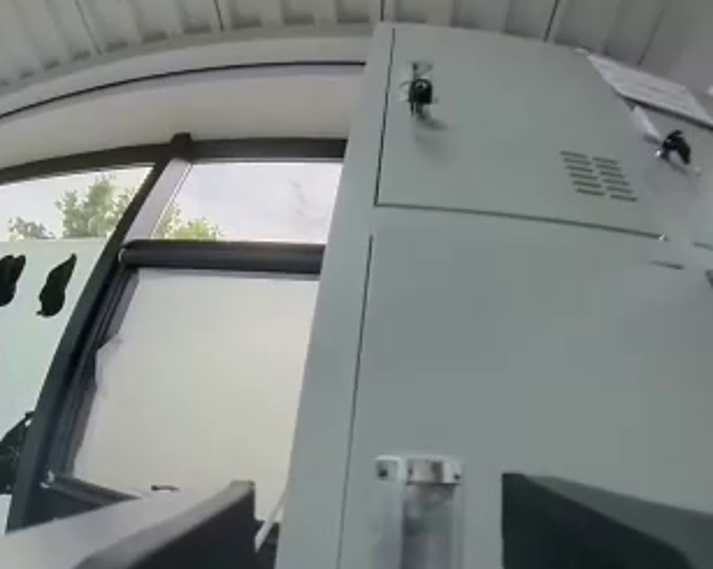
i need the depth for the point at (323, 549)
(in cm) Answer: about 13.7 cm
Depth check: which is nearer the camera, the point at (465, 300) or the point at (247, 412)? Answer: the point at (465, 300)
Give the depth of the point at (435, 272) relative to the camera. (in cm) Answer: about 21.8 cm
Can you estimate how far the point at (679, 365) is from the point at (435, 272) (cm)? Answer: about 17.3 cm
